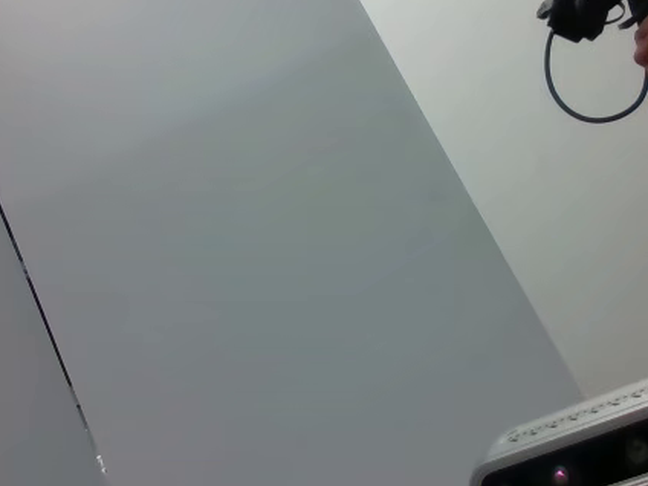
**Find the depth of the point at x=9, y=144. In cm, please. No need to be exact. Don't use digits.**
Ninety-five centimetres

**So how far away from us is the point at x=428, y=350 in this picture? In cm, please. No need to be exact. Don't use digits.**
Eighty-three centimetres

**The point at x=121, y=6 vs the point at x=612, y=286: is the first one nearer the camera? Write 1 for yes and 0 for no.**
1

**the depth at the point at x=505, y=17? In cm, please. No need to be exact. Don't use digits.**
Two hundred twenty centimetres

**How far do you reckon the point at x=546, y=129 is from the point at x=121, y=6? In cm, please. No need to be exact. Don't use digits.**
One hundred thirty-nine centimetres

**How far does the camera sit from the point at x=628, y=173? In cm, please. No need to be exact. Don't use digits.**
Two hundred eight centimetres

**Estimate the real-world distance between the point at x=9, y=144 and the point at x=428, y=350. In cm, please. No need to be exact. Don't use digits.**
Forty-eight centimetres

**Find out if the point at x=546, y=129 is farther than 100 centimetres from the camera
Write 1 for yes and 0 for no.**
1

